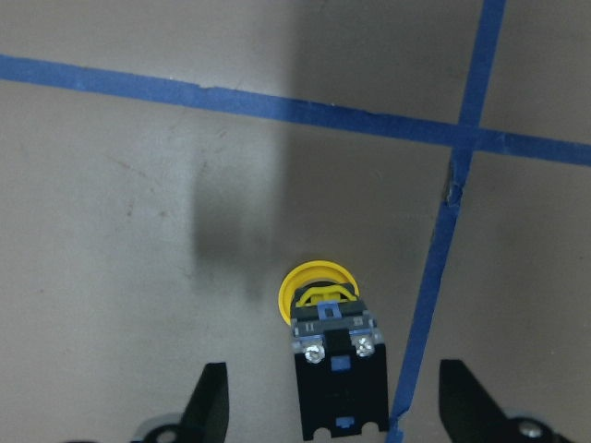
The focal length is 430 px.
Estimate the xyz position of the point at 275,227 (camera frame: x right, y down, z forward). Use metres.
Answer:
(-0.011, 0.002, 0.201)

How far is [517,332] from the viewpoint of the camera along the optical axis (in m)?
0.225

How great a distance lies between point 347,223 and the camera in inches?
7.98

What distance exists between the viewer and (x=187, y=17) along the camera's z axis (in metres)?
0.175

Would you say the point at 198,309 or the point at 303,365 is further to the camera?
the point at 198,309

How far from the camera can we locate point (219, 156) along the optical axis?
191 mm

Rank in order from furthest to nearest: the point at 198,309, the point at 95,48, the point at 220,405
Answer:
1. the point at 198,309
2. the point at 95,48
3. the point at 220,405

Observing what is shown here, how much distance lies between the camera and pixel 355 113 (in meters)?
0.189

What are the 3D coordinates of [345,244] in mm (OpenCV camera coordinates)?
(23, 10, 205)

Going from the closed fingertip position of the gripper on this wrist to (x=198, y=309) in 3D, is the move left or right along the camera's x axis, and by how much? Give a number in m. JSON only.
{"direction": "left", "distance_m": 0.061}

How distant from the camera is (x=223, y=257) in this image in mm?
203

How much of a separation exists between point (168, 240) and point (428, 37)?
0.479ft

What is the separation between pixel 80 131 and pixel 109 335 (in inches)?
3.84

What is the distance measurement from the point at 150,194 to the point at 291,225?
0.065 metres

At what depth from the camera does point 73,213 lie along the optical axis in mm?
192

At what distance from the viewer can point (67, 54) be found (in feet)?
0.576

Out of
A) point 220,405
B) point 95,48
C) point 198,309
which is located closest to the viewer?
point 220,405

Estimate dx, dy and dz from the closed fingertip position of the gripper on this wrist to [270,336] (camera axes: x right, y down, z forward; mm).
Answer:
(-27, 0, 55)

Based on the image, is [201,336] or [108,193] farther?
[201,336]

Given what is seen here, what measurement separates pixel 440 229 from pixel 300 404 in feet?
0.362

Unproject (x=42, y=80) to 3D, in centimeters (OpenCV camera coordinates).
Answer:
(-10.7, -5.9, 17.8)

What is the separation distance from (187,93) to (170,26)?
27mm

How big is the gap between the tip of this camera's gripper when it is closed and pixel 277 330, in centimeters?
5.9

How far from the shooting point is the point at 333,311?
0.526 ft

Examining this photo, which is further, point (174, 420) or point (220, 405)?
point (174, 420)

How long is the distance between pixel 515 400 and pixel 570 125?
148mm

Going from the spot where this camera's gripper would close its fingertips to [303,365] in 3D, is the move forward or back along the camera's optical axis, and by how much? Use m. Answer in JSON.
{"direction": "back", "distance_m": 0.022}
